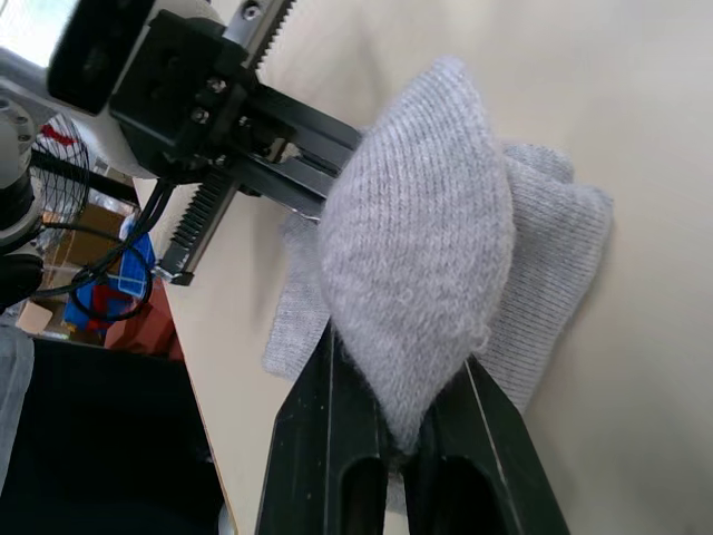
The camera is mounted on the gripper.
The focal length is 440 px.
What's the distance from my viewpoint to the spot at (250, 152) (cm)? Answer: The depth is 13.6 cm.
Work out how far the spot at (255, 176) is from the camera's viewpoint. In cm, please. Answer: Looks like 13.7 cm.
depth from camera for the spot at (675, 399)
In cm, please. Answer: It's 9.0 cm away.
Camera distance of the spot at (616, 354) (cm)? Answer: Estimated at 9.9 cm.
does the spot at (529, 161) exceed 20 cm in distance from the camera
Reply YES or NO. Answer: NO.
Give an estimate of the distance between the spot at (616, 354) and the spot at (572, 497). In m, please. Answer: Just about 0.034 m.
